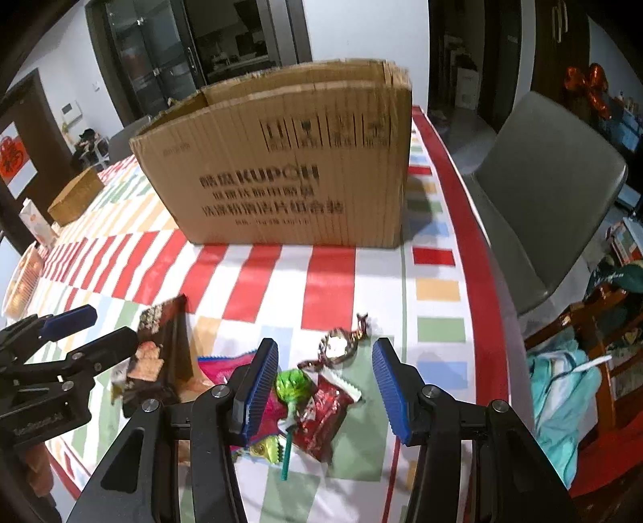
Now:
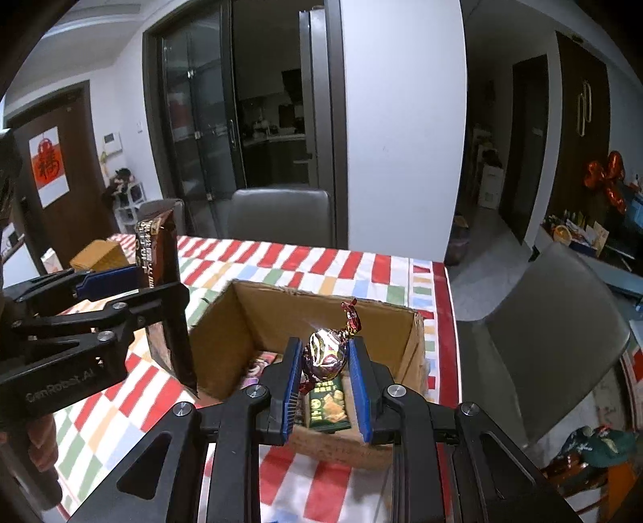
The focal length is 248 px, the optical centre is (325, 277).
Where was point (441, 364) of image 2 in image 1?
[433, 162]
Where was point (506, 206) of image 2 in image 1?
[485, 108]
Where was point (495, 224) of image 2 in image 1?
[475, 123]
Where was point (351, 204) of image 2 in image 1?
hidden
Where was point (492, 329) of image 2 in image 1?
[483, 183]
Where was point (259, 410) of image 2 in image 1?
on the gripper
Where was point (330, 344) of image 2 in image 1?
moved
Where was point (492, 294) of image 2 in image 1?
hidden
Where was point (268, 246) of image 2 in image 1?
hidden
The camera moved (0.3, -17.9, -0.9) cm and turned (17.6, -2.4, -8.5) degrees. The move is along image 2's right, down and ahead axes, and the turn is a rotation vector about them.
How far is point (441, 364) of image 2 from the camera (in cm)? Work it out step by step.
In image 1: (433, 162)
Lens distortion: too large to triangulate
Depth by eye ~ 34.4 cm
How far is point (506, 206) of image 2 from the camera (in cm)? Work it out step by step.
In image 1: (485, 108)
Lens distortion: too large to triangulate
Depth by eye ~ 242.8 cm
